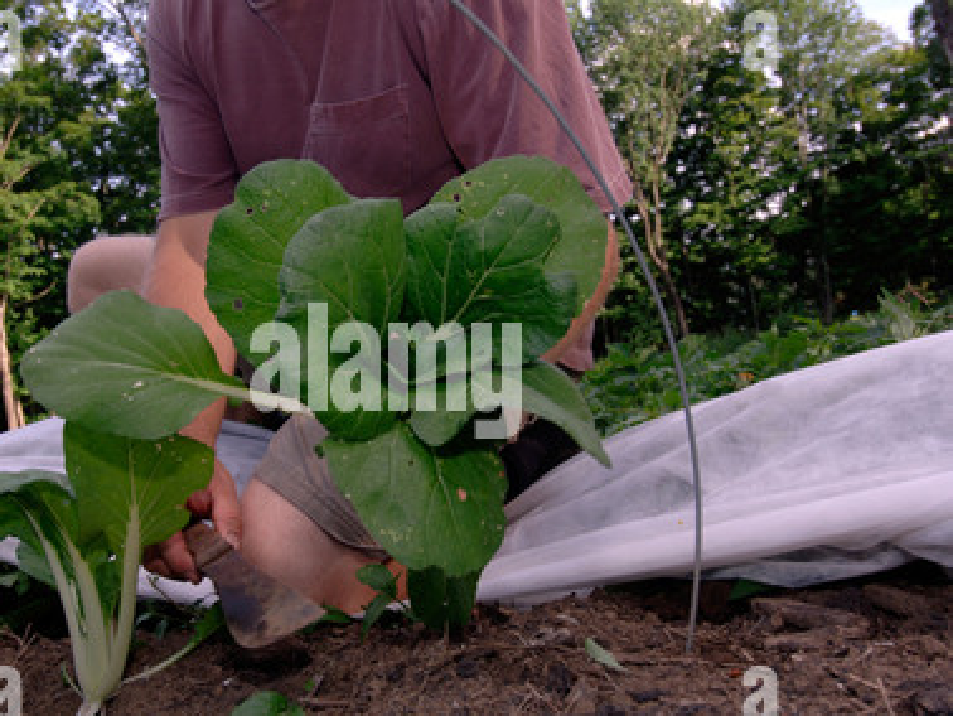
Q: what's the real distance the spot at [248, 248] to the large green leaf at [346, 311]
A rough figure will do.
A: ~9 cm
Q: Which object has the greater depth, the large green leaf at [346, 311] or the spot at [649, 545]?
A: The spot at [649, 545]
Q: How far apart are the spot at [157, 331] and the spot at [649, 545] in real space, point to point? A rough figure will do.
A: ~49 cm
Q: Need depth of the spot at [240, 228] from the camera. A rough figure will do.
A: ~69 cm
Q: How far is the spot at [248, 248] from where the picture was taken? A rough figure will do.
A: ~70 cm
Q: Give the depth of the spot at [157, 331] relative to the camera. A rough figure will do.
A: ~70 cm
